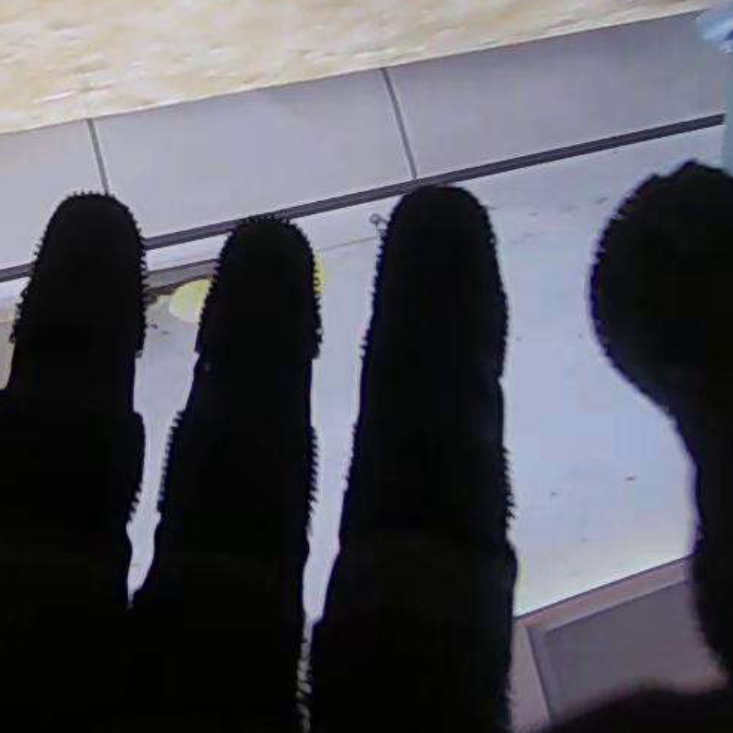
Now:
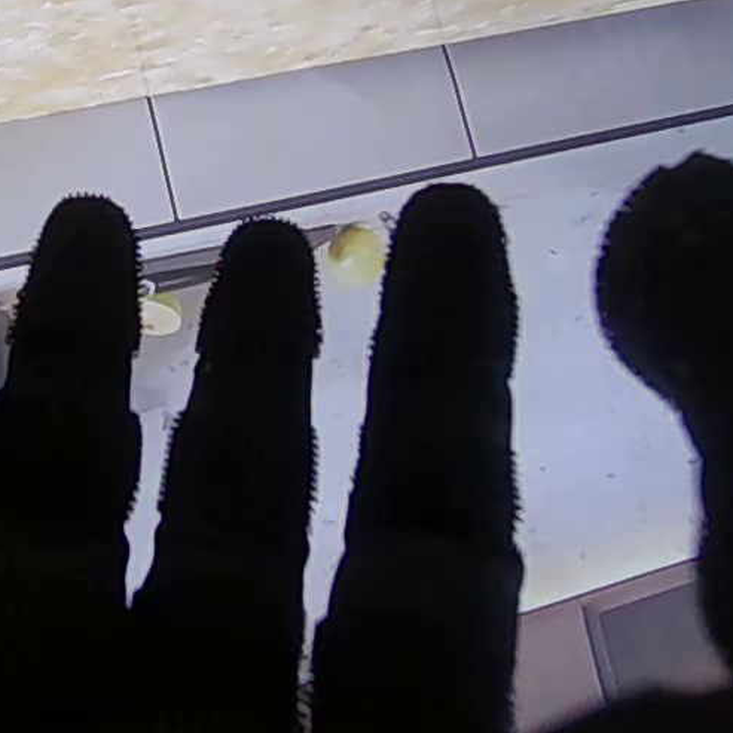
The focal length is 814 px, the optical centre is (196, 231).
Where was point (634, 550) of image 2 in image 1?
[577, 569]
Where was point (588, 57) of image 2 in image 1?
[526, 79]
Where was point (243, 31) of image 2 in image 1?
[181, 54]
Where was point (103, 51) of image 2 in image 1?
[38, 73]
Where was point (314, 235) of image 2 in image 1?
hidden
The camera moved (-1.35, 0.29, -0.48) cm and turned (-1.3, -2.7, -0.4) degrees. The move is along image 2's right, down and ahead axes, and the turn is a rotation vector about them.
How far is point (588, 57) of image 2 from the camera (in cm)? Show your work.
In image 1: (526, 79)
Lens distortion: small
Without the rotation = (526, 79) rotated by (1.3, 2.7, 0.4) degrees = (574, 59)
Parallax in x = 574 − 588 = -14 px
Pixels from centre = 574 − 196 = 378 px
Depth = (focal length × move right − pixels from centre × move ahead) / parallax = (814 × (-1.35) − 378 × (-0.48)) / (-14) = (-1098.9 − (-181.44)) / (-14) = -917.46 / (-14) = 65.5 cm
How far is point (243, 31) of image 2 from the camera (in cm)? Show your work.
In image 1: (181, 54)
Lens distortion: small
Without the rotation = (181, 54) rotated by (1.3, 2.7, 0.4) degrees = (221, 35)
Parallax in x = 221 − 243 = -22 px
Pixels from centre = 221 − 196 = 25 px
Depth = (focal length × move right − pixels from centre × move ahead) / parallax = (814 × (-1.35) − 25 × (-0.48)) / (-22) = (-1098.9 − (-12)) / (-22) = -1086.9 / (-22) = 49.4 cm
